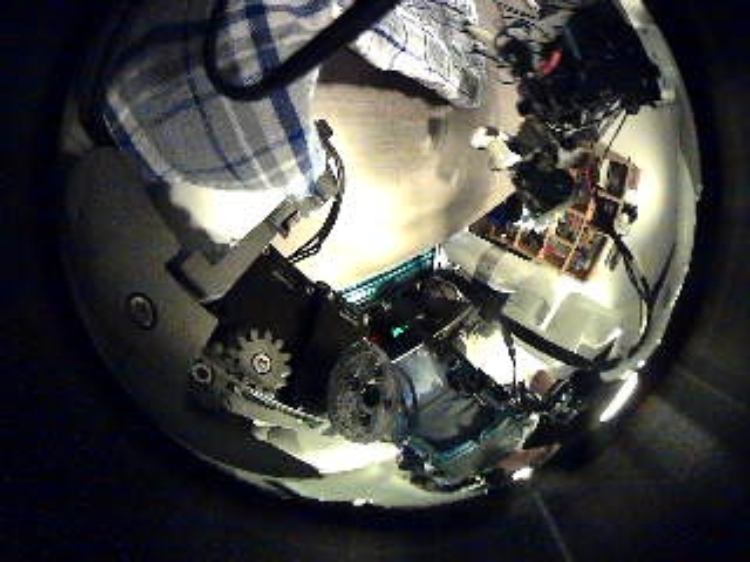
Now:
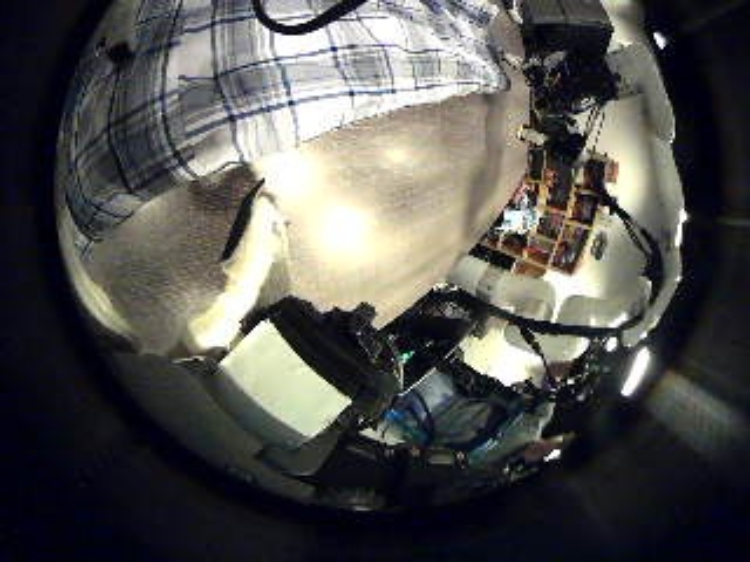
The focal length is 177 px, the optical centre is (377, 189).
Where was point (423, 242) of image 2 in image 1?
[410, 195]
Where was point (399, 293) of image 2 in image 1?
[385, 244]
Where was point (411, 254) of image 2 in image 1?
[397, 203]
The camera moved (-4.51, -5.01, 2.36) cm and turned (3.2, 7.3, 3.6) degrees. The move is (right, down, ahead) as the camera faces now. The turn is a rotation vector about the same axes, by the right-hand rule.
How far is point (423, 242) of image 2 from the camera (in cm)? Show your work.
Match in image 1: (410, 195)
Lens distortion: small
With the camera's turn undone = (410, 195) rotated by (-3.2, -7.3, -3.6) degrees = (388, 203)
Parallax in y = 203 - 242 = -39 px
Pixels from centre = 203 - 189 = 14 px
Depth = (focal length * move down - pixels from centre * move ahead) / parallax = (177 * (-5.01) - 14 * 2.36) / (-39) = (-886.77 - 33.04) / (-39) = -919.81 / (-39) = 23.6 cm
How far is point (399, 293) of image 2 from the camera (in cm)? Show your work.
Match in image 1: (385, 244)
Lens distortion: too large to triangulate
Depth by eye ≈ 22.3 cm
